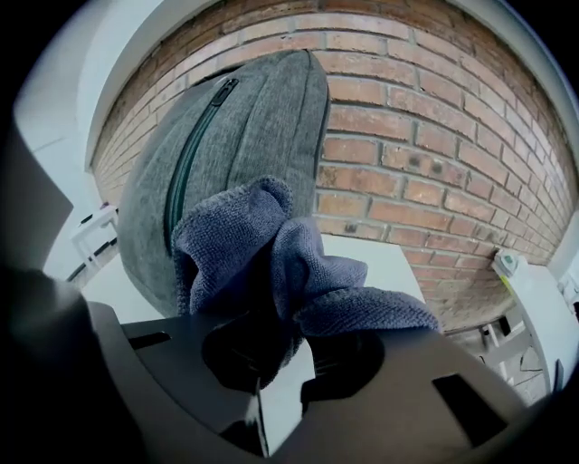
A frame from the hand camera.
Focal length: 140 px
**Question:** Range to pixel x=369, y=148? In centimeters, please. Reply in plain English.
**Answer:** Pixel x=369, y=148 is at a depth of 22.1 centimeters.

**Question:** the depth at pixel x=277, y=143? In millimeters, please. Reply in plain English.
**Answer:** In camera coordinates, pixel x=277, y=143 has a depth of 99 millimeters.

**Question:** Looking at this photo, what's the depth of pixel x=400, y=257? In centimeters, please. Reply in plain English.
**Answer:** From where the picture was taken, pixel x=400, y=257 is about 26.6 centimeters away.

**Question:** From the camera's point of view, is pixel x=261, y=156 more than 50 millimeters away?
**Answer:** Yes.

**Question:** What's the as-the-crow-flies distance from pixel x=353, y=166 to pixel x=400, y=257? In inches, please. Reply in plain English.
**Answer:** Pixel x=353, y=166 and pixel x=400, y=257 are 9.0 inches apart.

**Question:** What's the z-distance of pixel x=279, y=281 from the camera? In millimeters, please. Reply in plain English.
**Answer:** From the viewpoint of this photo, pixel x=279, y=281 is 80 millimeters away.

